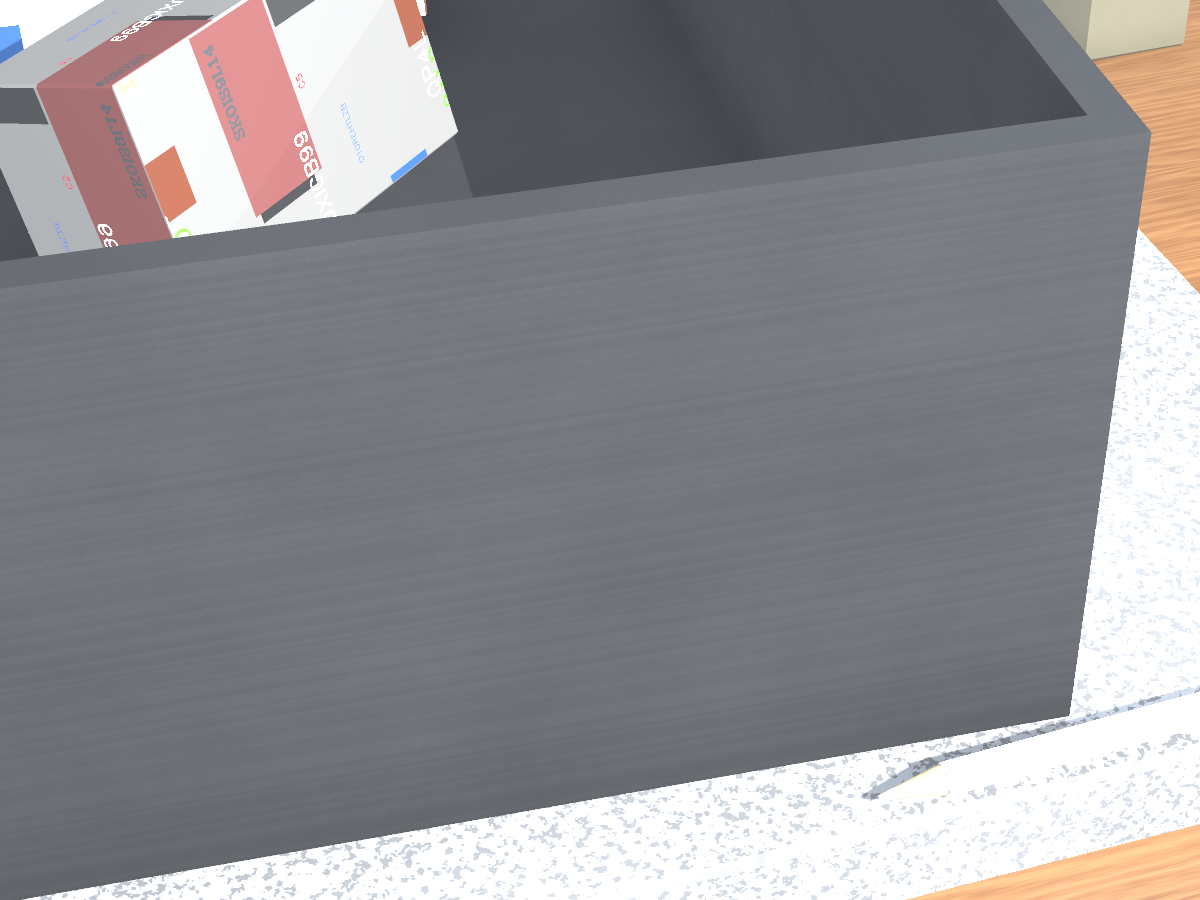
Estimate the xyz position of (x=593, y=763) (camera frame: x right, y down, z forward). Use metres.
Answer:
(-0.002, 0.077, 0.535)

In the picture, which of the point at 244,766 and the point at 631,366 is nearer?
the point at 631,366

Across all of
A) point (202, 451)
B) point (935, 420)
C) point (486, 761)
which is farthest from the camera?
point (486, 761)

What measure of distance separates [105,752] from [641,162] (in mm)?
352

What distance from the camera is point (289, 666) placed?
1.626 feet

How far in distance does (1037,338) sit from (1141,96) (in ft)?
6.510

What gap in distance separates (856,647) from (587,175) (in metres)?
0.292

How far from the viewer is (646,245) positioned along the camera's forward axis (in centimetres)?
44.7

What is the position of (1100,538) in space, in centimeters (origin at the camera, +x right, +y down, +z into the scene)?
(14.0, 2.5, 61.5)

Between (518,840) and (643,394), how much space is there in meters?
0.127

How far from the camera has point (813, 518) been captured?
501 millimetres

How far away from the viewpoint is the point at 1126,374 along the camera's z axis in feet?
2.216

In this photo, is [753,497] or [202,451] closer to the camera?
[202,451]

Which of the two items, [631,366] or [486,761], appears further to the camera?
[486,761]

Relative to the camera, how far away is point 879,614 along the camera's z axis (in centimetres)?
52.4

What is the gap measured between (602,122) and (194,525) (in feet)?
1.226

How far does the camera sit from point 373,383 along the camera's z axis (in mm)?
454

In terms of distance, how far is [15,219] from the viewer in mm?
762

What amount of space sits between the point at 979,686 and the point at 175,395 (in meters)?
0.219

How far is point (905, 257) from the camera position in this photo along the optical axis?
46.2 centimetres

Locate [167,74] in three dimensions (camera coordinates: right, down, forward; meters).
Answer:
(-0.120, -0.104, 0.606)

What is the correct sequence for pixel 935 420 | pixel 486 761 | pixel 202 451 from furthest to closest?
pixel 486 761, pixel 935 420, pixel 202 451

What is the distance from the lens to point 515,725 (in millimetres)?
521
